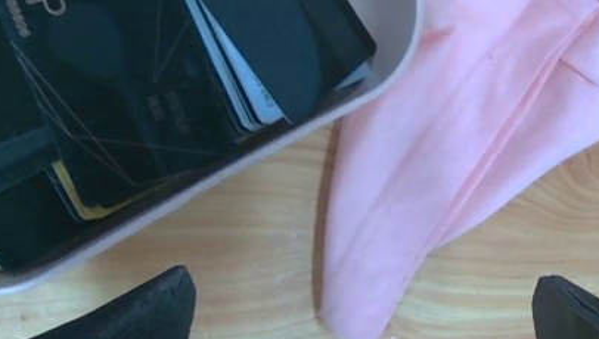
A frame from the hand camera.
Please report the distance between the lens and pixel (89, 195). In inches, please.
8.2
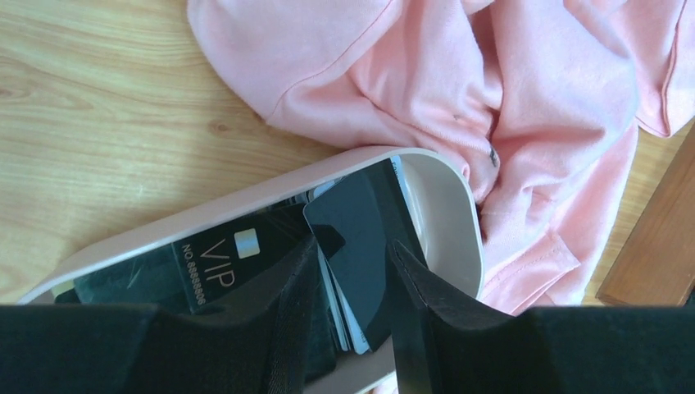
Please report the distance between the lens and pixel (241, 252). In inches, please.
5.6
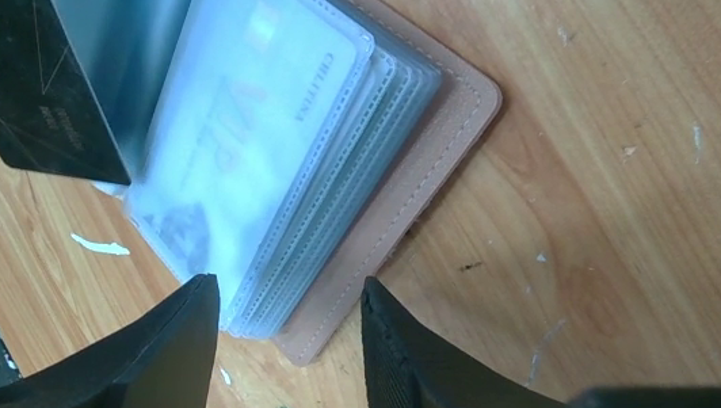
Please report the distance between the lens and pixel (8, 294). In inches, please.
10.2
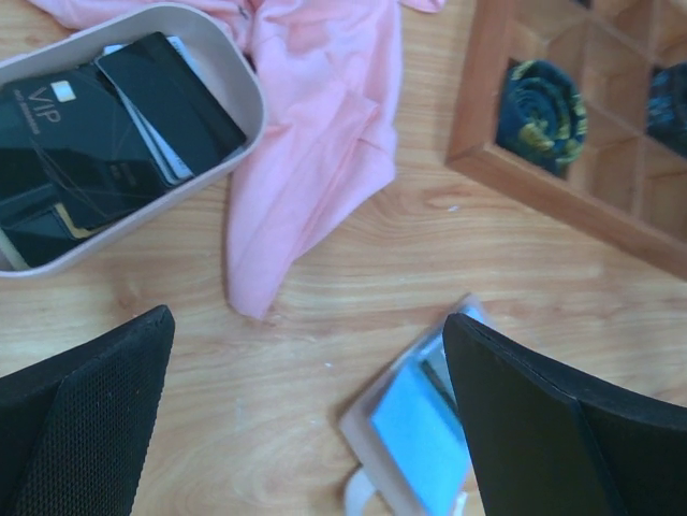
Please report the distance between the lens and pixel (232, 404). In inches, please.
11.6
